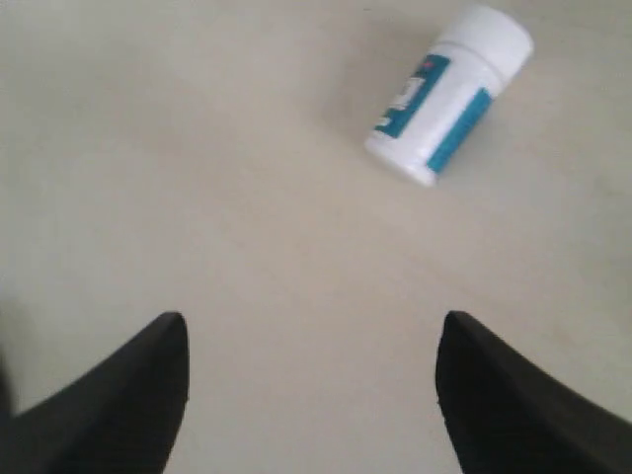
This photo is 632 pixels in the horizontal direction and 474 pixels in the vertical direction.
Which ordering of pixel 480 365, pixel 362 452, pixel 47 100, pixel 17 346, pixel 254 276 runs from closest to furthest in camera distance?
pixel 480 365, pixel 362 452, pixel 254 276, pixel 17 346, pixel 47 100

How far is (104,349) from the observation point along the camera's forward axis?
0.331 meters

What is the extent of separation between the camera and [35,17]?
0.616 metres

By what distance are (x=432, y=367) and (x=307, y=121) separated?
16.1cm

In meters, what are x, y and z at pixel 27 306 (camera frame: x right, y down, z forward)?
(-0.232, 0.073, 0.396)

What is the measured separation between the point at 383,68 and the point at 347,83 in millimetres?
24

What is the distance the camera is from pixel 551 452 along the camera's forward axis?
70 mm

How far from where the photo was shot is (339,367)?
0.236 m

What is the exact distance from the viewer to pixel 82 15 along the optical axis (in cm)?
53.7

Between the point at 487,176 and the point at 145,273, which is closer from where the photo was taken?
the point at 487,176

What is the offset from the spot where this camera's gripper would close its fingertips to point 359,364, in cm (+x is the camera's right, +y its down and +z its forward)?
(2.2, 3.8, 11.0)

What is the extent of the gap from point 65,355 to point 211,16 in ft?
0.918

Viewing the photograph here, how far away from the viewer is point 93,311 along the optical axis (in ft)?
1.148

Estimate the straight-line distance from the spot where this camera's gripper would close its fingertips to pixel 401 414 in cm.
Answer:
11.4

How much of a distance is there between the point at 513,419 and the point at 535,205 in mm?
147

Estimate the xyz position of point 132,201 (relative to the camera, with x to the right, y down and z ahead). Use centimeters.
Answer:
(-13.7, -1.1, 36.9)

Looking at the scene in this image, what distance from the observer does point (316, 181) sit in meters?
0.280

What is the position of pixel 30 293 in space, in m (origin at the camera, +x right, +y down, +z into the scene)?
(-0.232, 0.063, 0.401)

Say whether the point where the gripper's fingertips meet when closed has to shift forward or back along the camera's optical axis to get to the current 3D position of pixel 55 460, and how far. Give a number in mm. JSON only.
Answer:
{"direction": "back", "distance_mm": 57}

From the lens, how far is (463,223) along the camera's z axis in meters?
0.225

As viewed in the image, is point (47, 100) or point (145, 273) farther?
point (47, 100)

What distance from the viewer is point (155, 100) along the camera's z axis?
1.312 ft

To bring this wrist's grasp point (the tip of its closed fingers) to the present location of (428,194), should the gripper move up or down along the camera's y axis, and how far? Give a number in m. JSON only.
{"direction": "up", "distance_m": 0.043}

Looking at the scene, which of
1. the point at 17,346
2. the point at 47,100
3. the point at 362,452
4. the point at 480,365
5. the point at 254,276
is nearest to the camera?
the point at 480,365

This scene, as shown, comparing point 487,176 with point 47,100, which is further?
point 47,100

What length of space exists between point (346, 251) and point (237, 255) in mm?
75

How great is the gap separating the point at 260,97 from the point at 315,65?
0.045 m
